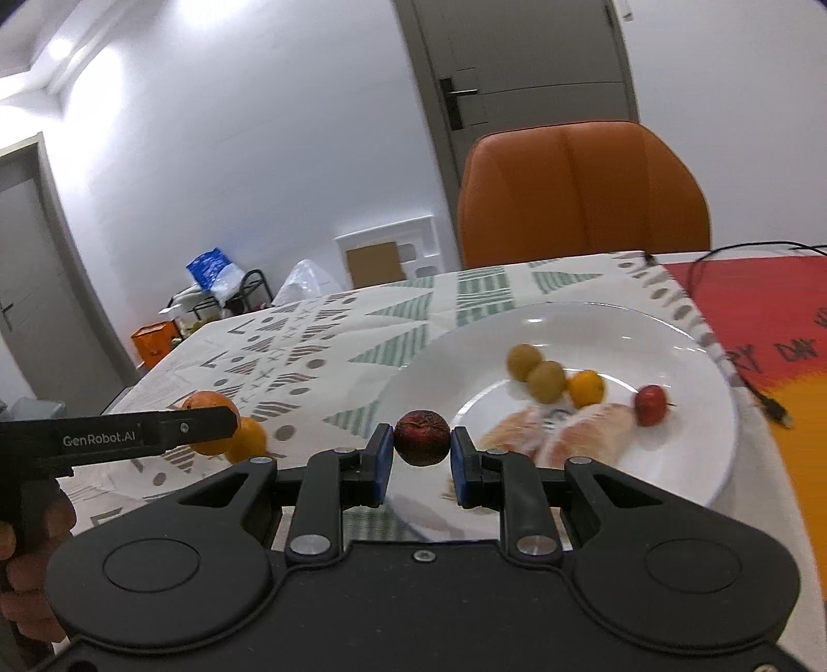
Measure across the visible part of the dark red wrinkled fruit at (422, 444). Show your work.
True span ~ 1.9 cm
Edges: (422, 410), (422, 467)
Span in the image = 467 - 410 = 57 px
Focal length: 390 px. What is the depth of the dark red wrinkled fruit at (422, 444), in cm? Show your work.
Distance from the camera = focal length * true span / span in the image = 390 * 1.9 / 57 = 13.0 cm
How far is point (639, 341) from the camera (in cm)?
23.0
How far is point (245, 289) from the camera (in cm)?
179.4
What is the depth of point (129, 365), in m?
2.18
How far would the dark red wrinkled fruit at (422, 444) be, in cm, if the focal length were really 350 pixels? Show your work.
Distance from the camera = focal length * true span / span in the image = 350 * 1.9 / 57 = 11.7 cm
